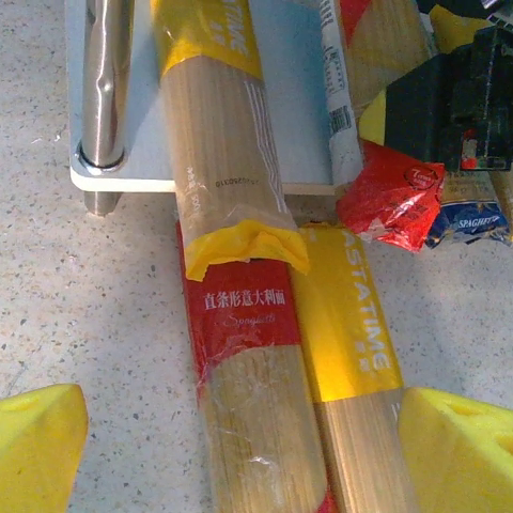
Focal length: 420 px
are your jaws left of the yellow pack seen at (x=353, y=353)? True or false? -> True.
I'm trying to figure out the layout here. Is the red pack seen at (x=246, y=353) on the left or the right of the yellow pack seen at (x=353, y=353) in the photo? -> Left.
